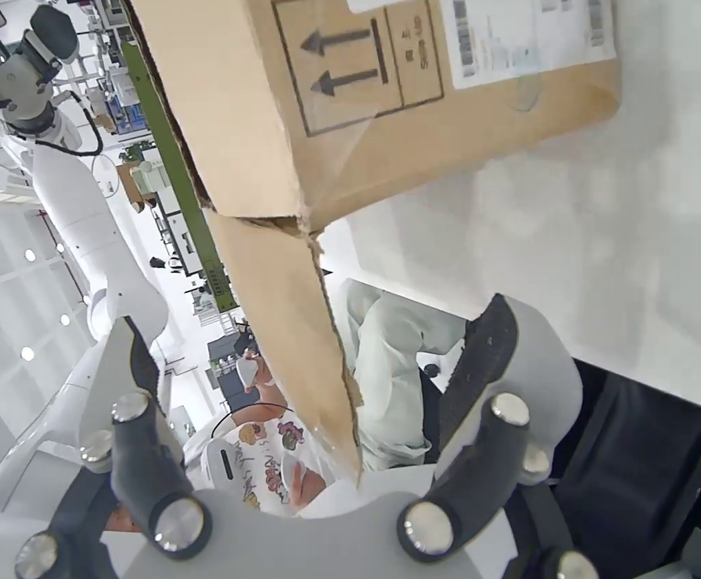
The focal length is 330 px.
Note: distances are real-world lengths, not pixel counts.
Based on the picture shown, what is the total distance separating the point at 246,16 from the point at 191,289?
6.243 m

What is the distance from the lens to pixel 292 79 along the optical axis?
0.081 m

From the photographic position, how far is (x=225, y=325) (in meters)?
5.875

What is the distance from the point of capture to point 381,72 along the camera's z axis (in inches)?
3.56

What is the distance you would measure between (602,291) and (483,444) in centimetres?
16.8

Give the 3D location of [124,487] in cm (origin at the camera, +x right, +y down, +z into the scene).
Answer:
(-4.6, 4.0, 5.8)

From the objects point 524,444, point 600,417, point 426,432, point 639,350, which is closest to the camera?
point 524,444

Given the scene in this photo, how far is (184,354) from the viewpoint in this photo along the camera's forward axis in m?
5.974

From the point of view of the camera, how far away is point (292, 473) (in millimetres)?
656

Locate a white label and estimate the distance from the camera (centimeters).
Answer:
(528, 11), 10.6 centimeters

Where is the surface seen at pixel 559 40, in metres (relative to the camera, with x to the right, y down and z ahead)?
(0.074, -0.088, 0.117)

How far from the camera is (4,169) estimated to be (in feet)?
13.919

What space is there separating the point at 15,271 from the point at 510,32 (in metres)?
7.181

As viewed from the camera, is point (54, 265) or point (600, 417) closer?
point (600, 417)

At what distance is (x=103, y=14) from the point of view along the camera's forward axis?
3071mm

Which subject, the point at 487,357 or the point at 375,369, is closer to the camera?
the point at 487,357

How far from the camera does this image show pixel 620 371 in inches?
7.78

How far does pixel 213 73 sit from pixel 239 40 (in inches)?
1.07
